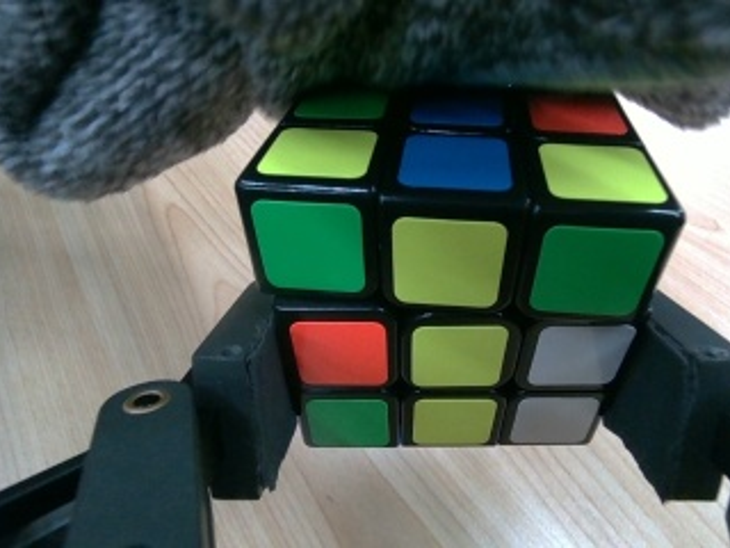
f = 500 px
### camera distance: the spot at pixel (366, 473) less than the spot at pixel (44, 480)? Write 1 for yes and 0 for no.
0

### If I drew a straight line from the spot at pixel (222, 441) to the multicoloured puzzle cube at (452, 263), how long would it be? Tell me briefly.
Close to 4.0cm.

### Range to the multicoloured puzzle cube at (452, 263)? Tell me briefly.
Approximately 6.5cm.

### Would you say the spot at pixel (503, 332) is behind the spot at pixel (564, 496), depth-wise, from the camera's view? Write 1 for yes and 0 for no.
0

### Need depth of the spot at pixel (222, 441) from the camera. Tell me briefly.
6.9cm, roughly.

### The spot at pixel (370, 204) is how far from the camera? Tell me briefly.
6.2cm, roughly.

